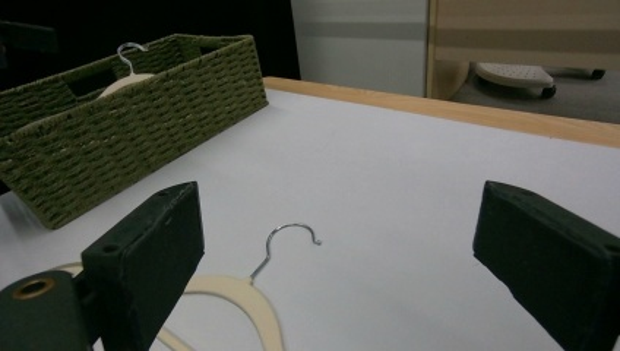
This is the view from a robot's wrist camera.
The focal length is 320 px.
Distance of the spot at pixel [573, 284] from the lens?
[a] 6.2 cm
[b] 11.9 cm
a
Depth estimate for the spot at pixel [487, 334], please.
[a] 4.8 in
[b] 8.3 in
b
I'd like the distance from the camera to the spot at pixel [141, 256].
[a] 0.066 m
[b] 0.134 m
a
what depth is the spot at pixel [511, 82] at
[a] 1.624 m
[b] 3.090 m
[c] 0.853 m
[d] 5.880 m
a
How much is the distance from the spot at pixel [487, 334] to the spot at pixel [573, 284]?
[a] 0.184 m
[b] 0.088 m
a
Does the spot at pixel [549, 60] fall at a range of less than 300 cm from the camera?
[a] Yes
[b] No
a
